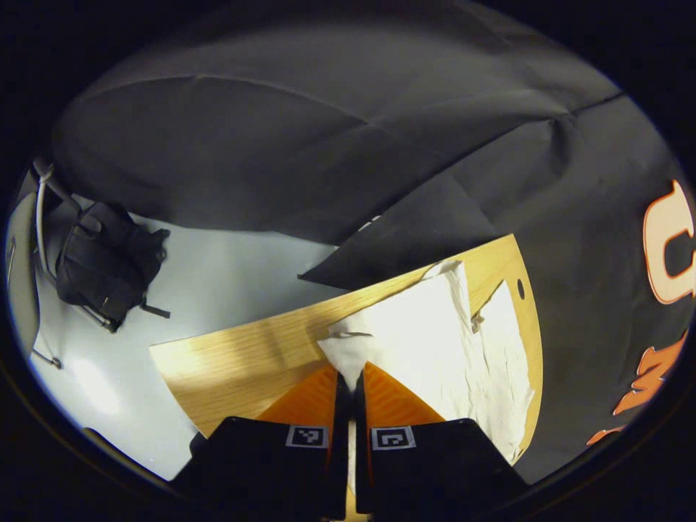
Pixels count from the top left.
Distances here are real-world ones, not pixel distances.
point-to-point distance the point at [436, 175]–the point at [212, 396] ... 55 centimeters.
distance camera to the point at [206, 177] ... 40 centimeters.
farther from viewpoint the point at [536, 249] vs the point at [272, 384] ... The point at [536, 249].
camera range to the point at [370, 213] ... 64 centimeters.
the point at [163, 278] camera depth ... 60 centimeters.
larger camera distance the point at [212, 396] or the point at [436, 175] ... The point at [436, 175].
